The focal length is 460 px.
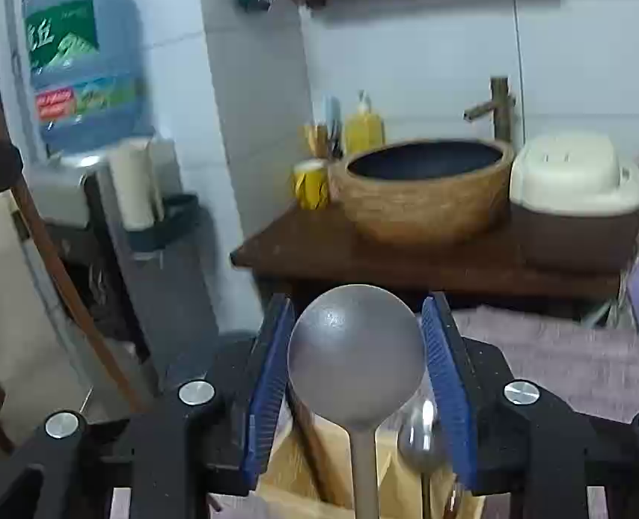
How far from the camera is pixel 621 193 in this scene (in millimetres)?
596

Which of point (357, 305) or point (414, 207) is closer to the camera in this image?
point (357, 305)

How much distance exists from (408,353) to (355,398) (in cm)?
1.8

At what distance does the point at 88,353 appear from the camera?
3.684 ft

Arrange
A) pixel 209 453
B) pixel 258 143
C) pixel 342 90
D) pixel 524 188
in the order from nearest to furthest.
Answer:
pixel 209 453 → pixel 524 188 → pixel 258 143 → pixel 342 90

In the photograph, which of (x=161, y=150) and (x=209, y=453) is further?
(x=161, y=150)

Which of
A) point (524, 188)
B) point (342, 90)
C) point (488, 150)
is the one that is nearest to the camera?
point (524, 188)

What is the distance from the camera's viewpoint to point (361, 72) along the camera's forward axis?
1.164m

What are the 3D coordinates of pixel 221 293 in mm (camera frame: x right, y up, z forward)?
(-256, -93, 1194)

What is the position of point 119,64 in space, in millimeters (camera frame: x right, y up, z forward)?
(-455, 413, 889)

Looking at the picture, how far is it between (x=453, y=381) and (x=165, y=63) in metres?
1.053

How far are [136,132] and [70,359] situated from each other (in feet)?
2.218

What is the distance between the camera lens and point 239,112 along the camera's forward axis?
1007 millimetres

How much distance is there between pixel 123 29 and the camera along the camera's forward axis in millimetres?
882

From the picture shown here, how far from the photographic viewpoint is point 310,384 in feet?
0.375

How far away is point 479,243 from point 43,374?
115.3 cm

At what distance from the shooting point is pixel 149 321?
3.384ft

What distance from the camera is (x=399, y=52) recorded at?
3.583 feet

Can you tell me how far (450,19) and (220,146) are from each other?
0.641 metres

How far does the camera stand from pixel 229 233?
1083 mm

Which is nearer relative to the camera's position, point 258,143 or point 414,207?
point 414,207

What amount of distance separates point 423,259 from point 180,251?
0.590 m

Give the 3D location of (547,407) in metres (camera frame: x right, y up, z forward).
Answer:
(0.041, -0.029, 0.074)
